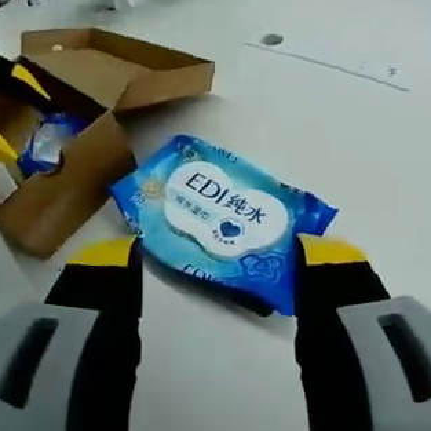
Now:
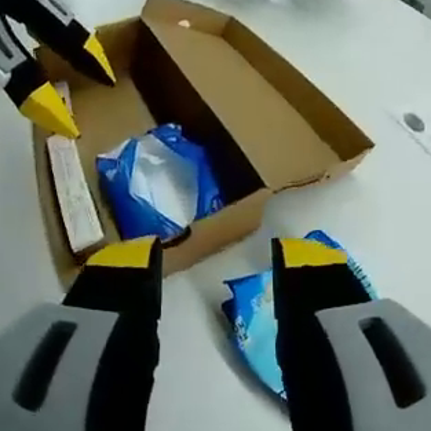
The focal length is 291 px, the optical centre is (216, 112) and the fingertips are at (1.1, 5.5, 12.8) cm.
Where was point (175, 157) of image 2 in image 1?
[59, 127]
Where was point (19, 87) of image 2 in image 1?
out of view
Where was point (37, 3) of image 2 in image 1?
out of view
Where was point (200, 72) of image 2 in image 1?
[72, 74]
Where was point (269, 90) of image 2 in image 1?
[129, 66]
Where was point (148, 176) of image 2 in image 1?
[46, 149]
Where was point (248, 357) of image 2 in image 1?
[148, 248]
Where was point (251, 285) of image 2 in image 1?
[125, 184]
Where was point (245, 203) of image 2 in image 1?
[96, 126]
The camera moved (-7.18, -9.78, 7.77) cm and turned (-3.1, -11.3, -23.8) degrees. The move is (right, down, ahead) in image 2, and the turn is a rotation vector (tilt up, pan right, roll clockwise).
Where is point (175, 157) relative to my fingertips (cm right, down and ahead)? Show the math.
In image 1: (59, 127)
Lens distortion: too large to triangulate
Depth ≈ 24.8 cm
Right of the camera = (x - centre x) · depth / focal length = (175 - 216) · 24.8 / 291 = -3.5 cm
Down from the camera = (y - centre y) · depth / focal length = (157 - 112) · 24.8 / 291 = 3.8 cm
Offset = (right, down, depth) - fingertips = (-3.5, 3.8, 24.8) - (1.1, 5.5, 12.8) = (-4.6, -1.7, 12.0) cm
Is that point where the fingertips would close? no
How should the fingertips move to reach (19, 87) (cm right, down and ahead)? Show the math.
In image 1: out of view, so can't triangulate
Depth ≈ 16.3 cm
Right of the camera ≈ -13.2 cm
Down from the camera ≈ -1.7 cm
Offset = (right, down, depth) - fingertips = (-13.2, -1.7, 16.3) - (1.1, 5.5, 12.8) = (-14.3, -7.2, 3.5) cm
Is that point where the fingertips would close? no
